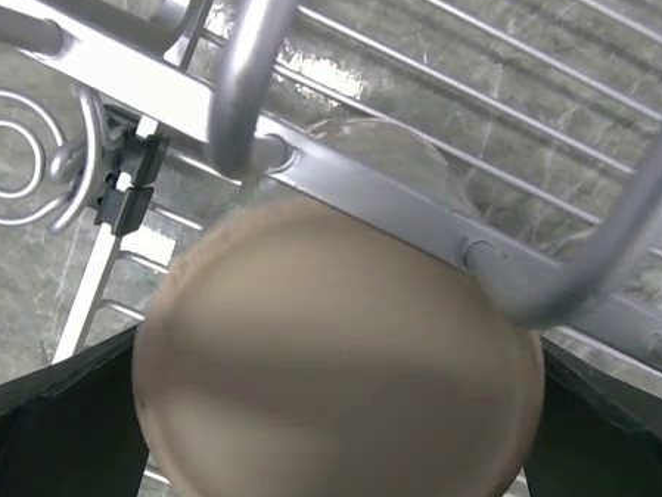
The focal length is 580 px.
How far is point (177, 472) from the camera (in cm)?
10.8
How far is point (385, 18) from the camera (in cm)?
25.7
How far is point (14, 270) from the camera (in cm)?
28.7
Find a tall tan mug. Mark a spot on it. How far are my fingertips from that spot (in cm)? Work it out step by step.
Where the fingertips would meet: at (337, 336), depth: about 14.9 cm
Tall tan mug: at (338, 393), depth: about 10.2 cm
Ahead = object depth - fingertip depth = 10.2 - 14.9 = -4.7 cm
Right of the fingertips: about 0.2 cm
Down from the fingertips: about 0.5 cm
Distance = sqrt(ahead^2 + right^2 + down^2) = sqrt((-4.7)^2 + 0.2^2 + 0.5^2) = 4.7 cm
